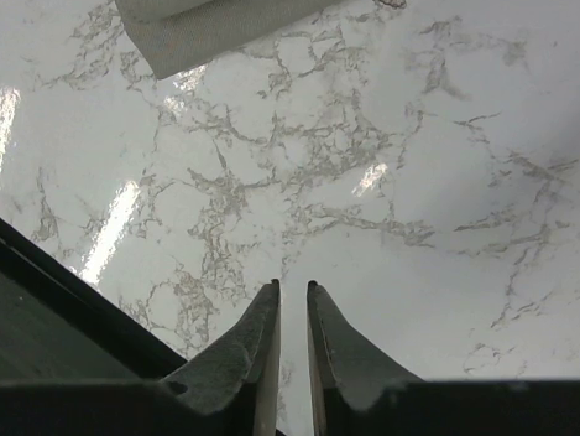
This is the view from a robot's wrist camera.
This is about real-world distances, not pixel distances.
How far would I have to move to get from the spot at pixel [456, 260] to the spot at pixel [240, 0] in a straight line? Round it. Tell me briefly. Somewhere around 6 inches.
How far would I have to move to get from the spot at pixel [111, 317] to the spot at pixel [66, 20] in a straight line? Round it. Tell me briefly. Somewhere around 7 inches.
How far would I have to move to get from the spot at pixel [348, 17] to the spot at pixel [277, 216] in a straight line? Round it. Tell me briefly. Somewhere around 4 inches.
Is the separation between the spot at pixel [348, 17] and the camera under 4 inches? Nope.
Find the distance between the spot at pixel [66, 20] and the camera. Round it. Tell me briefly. The depth is 9 inches.
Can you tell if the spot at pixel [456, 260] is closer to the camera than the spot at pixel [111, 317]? Yep.
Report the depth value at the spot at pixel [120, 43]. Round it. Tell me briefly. The depth is 9 inches.
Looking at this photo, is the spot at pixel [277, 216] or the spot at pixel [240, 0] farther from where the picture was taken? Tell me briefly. The spot at pixel [277, 216], it's more distant.
